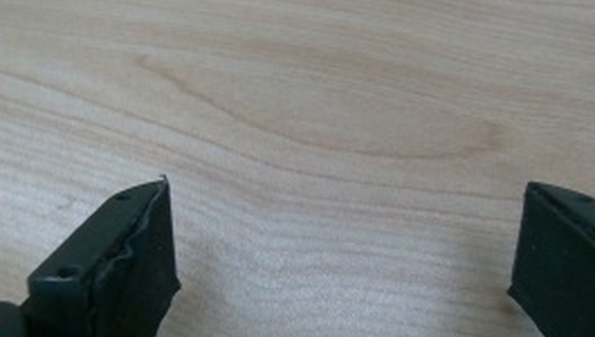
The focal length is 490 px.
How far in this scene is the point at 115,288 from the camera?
0.223 feet

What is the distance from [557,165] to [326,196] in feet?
0.189

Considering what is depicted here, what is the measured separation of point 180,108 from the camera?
0.127m

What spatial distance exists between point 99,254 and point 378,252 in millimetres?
64

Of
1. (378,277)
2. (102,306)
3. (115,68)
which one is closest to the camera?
(102,306)

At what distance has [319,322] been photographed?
105 mm

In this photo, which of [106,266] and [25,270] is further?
[25,270]

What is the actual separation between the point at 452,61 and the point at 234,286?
0.269 ft

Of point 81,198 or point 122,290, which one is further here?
point 81,198

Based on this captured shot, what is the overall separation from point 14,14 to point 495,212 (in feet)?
0.464

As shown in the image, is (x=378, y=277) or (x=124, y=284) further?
(x=378, y=277)

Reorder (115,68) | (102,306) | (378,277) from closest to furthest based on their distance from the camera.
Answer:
(102,306), (378,277), (115,68)

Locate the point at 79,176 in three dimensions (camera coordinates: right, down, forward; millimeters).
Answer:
(-53, 2, 120)

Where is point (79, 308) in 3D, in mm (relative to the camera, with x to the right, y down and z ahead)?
(-28, 18, 62)

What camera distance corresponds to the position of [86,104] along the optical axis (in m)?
0.128

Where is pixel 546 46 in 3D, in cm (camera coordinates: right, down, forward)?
(6.9, -3.4, 13.4)

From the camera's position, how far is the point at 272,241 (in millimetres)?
112

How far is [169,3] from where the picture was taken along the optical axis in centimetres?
14.2

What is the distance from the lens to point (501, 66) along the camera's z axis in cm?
13.1

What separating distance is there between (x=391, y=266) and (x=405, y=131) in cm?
3.5

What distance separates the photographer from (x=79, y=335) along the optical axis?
6.3 centimetres

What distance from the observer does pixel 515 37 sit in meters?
0.135

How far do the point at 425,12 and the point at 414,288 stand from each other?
0.078 metres
